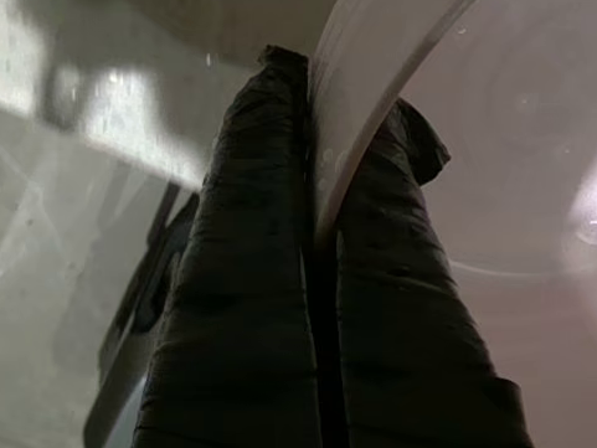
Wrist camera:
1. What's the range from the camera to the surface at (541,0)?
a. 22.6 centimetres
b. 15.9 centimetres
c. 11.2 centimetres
b
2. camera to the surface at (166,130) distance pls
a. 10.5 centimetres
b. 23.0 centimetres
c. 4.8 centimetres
b
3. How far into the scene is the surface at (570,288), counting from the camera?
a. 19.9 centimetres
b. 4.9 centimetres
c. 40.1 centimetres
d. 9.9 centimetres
a
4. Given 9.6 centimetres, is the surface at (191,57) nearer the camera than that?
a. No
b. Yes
a
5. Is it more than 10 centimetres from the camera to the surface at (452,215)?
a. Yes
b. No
a
